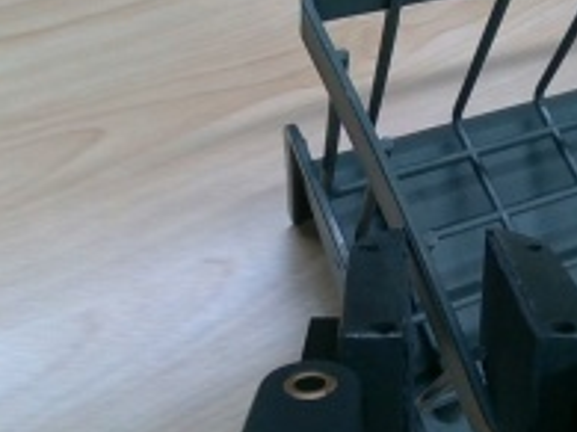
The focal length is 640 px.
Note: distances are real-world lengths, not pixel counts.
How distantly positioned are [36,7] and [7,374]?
0.14 metres

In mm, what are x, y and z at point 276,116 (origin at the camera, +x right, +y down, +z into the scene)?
(-3, -35, 235)

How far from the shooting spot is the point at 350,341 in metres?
0.08

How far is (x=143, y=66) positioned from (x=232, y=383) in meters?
0.12

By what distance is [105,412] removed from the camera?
0.620 ft

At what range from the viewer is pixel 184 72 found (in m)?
0.24

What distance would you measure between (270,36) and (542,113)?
0.11 meters

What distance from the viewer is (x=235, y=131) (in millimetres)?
232

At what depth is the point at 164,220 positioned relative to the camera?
0.22 meters

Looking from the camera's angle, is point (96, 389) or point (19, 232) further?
point (19, 232)

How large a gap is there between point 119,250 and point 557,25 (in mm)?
194

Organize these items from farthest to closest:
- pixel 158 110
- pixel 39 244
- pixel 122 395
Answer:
pixel 158 110, pixel 39 244, pixel 122 395

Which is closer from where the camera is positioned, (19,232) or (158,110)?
(19,232)

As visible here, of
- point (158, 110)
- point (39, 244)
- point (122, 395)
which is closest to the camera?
point (122, 395)

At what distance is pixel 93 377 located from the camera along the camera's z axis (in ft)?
0.63

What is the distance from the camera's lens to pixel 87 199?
219mm

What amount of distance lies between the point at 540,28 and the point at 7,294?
219 millimetres

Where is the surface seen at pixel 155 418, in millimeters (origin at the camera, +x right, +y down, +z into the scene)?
(-37, 58, 188)

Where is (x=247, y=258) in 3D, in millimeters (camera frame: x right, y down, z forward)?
(-12, 14, 210)

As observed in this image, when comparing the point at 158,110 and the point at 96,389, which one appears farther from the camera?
the point at 158,110

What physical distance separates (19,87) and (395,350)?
0.20 meters

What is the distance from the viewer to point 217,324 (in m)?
0.20

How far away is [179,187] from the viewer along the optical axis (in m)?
0.22
